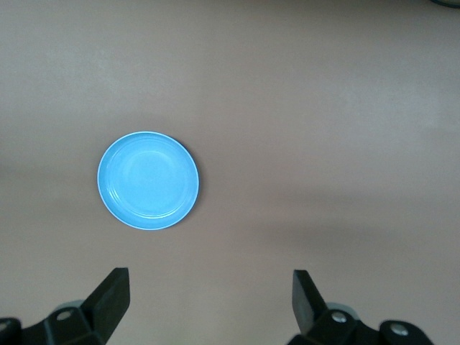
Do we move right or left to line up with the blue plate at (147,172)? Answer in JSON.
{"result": "left"}
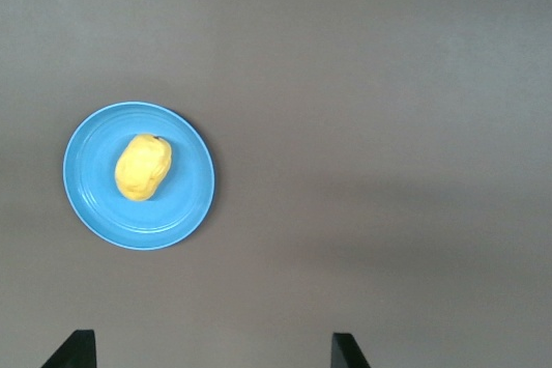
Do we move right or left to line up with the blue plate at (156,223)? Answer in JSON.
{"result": "left"}
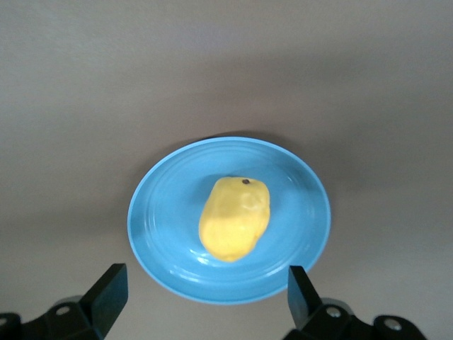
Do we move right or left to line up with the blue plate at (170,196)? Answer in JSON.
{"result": "left"}
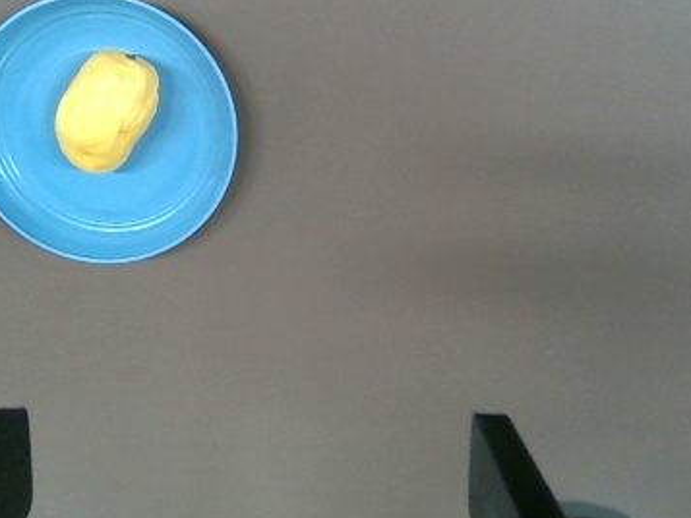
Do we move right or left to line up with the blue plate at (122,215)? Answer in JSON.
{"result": "left"}
